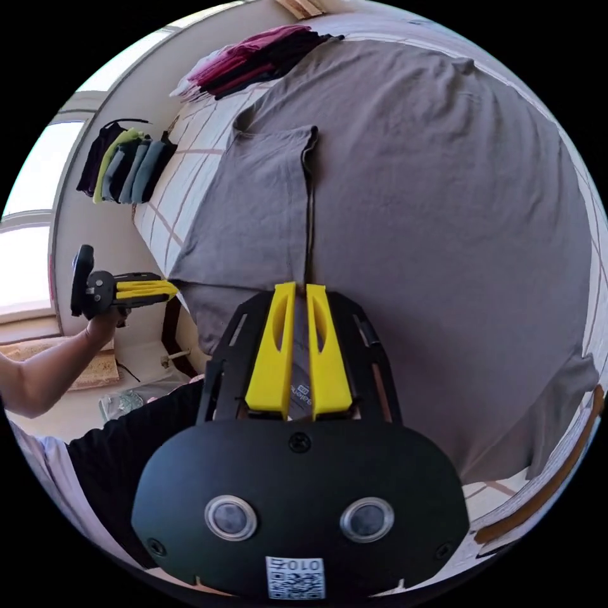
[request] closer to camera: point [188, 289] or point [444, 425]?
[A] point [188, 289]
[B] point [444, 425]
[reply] [B]
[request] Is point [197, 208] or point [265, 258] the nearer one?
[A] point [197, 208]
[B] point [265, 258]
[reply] [B]
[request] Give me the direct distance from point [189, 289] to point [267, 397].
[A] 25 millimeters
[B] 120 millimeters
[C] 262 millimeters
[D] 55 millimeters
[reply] [C]
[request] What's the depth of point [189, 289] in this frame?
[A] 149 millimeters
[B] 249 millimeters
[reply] [B]
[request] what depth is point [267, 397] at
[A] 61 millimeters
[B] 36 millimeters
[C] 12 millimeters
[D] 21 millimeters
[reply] [A]
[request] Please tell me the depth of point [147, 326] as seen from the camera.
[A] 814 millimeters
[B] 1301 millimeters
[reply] [B]
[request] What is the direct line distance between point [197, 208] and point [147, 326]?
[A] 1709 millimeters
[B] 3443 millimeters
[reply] [A]
